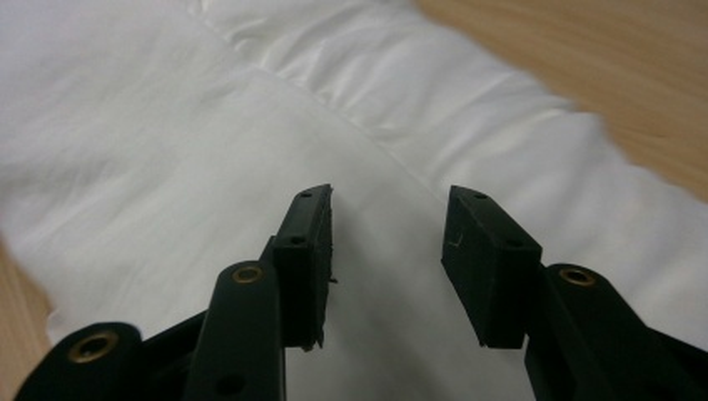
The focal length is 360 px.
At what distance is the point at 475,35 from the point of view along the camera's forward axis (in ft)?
0.867

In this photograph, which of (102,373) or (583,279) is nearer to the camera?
(102,373)

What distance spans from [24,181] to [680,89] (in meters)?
0.398

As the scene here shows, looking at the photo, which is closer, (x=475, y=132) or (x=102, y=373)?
(x=102, y=373)

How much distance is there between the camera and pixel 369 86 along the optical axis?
0.763ft

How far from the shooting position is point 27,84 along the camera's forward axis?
25.5 cm

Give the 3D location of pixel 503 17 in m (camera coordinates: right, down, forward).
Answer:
(0.115, -0.140, 0.277)

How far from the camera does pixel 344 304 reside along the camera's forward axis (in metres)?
0.157

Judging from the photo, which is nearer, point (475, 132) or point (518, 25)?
point (475, 132)

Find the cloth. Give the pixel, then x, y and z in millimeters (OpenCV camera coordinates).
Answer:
[251,151], at (-59, -28, 210)

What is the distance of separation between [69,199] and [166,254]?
0.248 ft

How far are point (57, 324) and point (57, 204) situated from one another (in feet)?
0.234

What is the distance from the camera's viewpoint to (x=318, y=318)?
3.24 inches

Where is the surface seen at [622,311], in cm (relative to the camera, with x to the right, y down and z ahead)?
(4.5, 1.9, 6.0)

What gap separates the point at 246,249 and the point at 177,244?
36 mm

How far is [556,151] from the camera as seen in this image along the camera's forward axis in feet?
0.652

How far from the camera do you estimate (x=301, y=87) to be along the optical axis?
23.9 cm

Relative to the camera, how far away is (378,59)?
24.5cm
